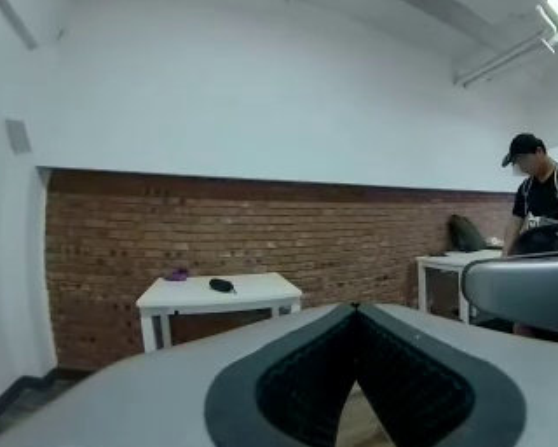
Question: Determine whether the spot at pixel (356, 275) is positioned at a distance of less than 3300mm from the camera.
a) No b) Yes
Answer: b

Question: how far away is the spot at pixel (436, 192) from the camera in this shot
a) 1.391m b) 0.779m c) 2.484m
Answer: c

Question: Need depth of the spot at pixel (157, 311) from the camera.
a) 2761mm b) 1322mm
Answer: b

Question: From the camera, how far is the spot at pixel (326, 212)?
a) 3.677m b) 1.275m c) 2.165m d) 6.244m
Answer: c

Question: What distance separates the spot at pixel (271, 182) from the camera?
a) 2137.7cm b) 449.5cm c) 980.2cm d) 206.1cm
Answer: d

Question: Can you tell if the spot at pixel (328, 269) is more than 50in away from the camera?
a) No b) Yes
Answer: b

